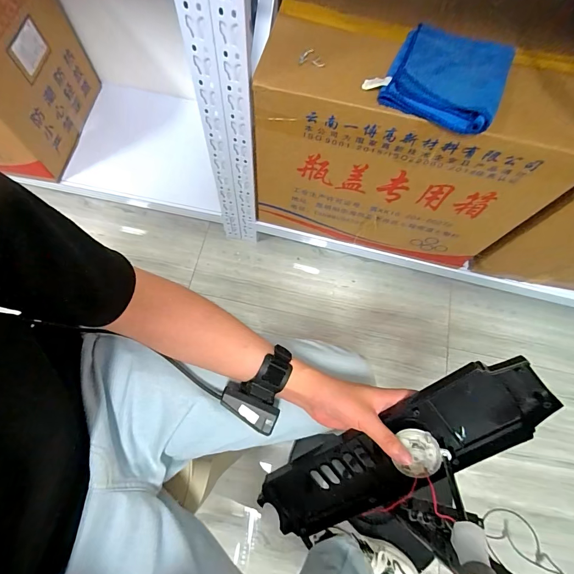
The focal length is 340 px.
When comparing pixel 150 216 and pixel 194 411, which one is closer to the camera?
pixel 194 411

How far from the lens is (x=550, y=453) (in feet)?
3.330

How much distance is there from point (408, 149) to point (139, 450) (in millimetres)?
623

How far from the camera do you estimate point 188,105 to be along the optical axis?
1.131 m

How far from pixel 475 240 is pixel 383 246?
221 millimetres

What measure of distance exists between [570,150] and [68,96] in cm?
122.0

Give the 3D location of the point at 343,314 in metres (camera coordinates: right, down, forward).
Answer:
(0.171, 0.084, 1.068)

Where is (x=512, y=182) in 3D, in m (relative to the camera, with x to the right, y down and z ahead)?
(0.405, -0.190, 0.630)

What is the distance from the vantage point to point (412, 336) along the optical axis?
106.4 centimetres

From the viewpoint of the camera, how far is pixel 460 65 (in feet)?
1.834

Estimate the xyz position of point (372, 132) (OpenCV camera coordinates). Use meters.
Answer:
(0.146, -0.267, 0.587)

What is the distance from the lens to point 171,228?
1117 millimetres

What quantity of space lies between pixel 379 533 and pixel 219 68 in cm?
104.2

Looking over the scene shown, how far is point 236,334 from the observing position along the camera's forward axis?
0.391 m

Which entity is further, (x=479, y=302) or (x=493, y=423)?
(x=479, y=302)

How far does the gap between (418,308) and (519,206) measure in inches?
18.56

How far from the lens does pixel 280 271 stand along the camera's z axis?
109.9cm

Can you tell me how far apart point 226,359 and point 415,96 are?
485mm

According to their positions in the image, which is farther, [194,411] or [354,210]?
[354,210]

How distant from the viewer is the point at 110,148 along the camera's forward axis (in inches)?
46.21

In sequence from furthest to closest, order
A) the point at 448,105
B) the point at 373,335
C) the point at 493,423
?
the point at 373,335, the point at 448,105, the point at 493,423

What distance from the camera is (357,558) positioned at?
27.29 inches

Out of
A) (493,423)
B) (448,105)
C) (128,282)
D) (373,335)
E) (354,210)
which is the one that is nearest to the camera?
(128,282)
